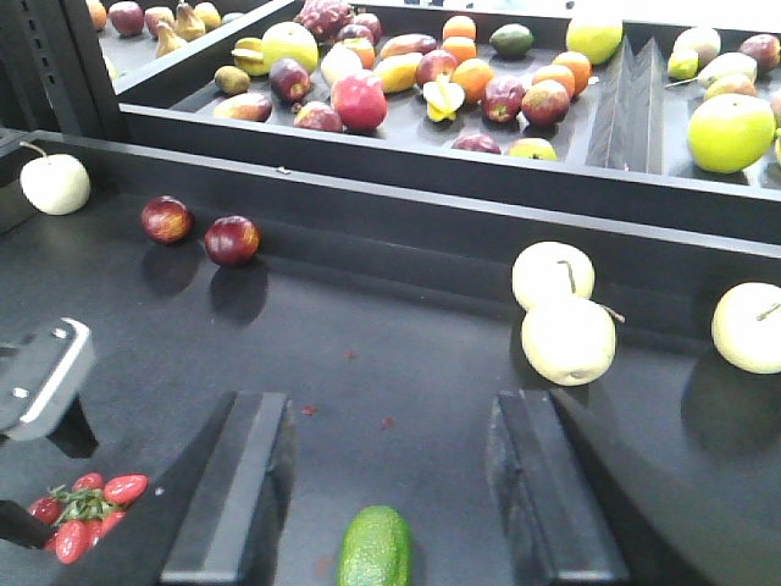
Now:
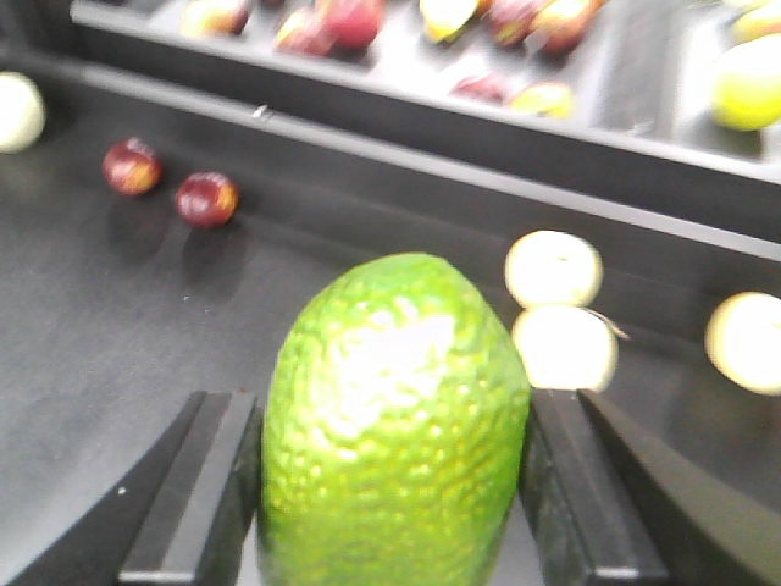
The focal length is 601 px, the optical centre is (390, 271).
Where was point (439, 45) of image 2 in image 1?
[441, 124]
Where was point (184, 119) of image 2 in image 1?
[214, 178]
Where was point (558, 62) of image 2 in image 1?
[550, 130]
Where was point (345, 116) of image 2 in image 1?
[358, 174]
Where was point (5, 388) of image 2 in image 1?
hidden
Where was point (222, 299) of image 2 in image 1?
[246, 321]
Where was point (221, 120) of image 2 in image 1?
[247, 175]
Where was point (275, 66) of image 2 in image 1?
[294, 133]
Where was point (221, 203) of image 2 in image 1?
[246, 238]
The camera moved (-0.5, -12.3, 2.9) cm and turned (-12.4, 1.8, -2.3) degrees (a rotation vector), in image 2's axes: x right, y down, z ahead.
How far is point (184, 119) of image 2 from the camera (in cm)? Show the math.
Same point in image 1: (214, 178)
Lens distortion: small
Corrected for the turn = (214, 178) rotated by (12.4, -1.8, 2.3) degrees = (189, 28)
Disparity in y = 28 - 119 = -91 px
Pixels from centre = 28 - 271 = -243 px
Depth = (focal length * move down - pixels from centre * move ahead) / disparity = (601 * (-12.3) - (-243) * 2.9) / (-91) = (-7392.3 - (-704.7)) / (-91) = -6687.6 / (-91) = 73.5 cm
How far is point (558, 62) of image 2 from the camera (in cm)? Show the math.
Same point in image 1: (550, 130)
Lens distortion: small
Corrected for the turn = (550, 130) rotated by (12.4, -1.8, 2.3) degrees = (550, -8)
Disparity in y = -8 - 62 = -70 px
Pixels from centre = -8 - 271 = -279 px
Depth = (focal length * move down - pixels from centre * move ahead) / disparity = (601 * (-12.3) - (-279) * 2.9) / (-70) = (-7392.3 - (-809.1)) / (-70) = -6583.2 / (-70) = 94.0 cm
